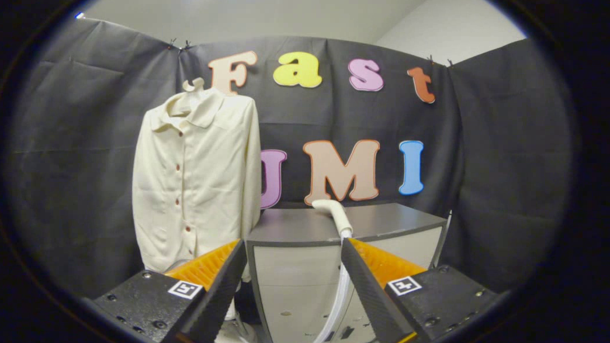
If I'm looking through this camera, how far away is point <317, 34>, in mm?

1213 mm or so.

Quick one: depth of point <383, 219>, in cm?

The camera is 50.6 cm from point <383, 219>.

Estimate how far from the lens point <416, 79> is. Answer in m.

I'd estimate 0.848 m.

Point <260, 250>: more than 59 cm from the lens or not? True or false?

false

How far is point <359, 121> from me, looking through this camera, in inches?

32.2 in.

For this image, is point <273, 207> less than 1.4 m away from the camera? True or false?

true

